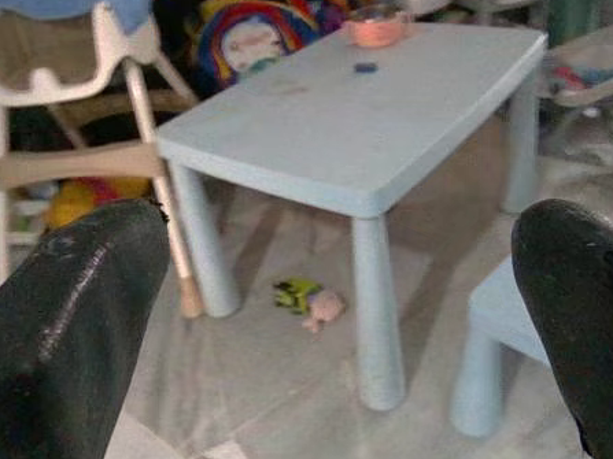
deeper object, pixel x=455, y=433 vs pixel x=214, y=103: pixel x=214, y=103
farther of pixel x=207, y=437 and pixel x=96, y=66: pixel x=96, y=66
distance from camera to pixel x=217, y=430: 100.6 centimeters
